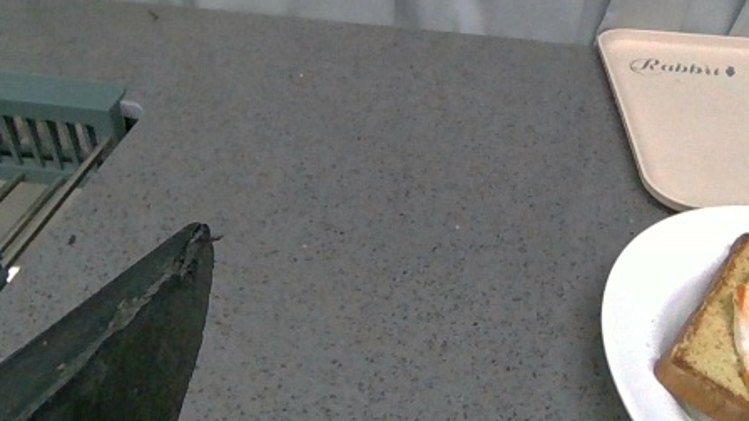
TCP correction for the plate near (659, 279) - Right: 123 millimeters, then down: 194 millimeters
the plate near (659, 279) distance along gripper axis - 201 millimeters
